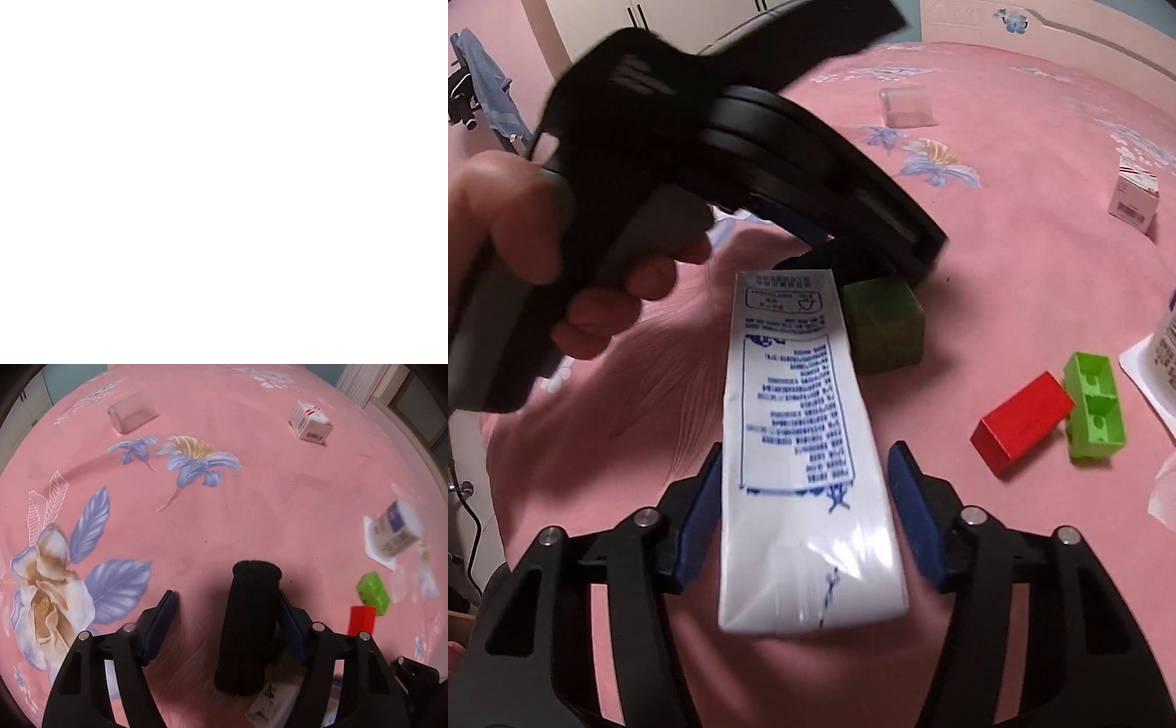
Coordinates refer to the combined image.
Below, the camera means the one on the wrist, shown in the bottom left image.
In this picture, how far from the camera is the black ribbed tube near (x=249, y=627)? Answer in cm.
8.9
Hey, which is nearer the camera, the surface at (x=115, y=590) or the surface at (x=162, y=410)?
surface at (x=115, y=590)
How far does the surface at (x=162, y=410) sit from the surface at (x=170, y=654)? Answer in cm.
29.8
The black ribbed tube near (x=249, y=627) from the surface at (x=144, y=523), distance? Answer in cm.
10.6
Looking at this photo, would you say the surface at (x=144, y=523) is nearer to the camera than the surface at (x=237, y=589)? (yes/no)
no
